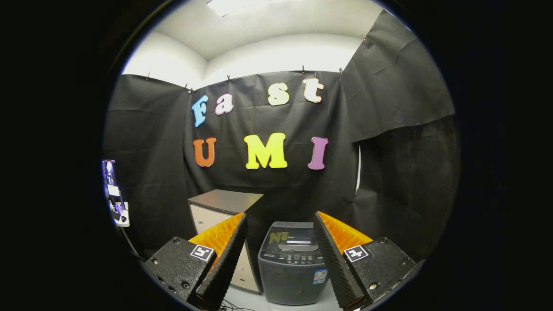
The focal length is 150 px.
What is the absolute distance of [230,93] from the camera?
1.343 metres

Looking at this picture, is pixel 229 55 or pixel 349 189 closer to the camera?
pixel 349 189

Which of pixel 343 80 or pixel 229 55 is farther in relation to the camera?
pixel 229 55

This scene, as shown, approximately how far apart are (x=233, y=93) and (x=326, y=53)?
1.062 meters

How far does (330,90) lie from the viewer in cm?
109.6

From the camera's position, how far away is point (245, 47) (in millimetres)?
1436

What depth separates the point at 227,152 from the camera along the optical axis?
128.7 cm

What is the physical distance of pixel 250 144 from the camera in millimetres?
1241

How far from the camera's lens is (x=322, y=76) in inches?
43.95

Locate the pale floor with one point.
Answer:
(280, 308)

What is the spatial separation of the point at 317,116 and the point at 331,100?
207mm

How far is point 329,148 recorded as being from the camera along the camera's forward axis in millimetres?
1099

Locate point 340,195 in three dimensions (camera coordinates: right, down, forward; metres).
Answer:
(0.481, 0.350, 1.041)

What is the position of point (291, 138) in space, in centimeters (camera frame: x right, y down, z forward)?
(11.6, -14.6, 114.9)

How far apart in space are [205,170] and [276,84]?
1.134 meters

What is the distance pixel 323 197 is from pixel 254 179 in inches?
22.37

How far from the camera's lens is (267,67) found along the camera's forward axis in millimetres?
1301
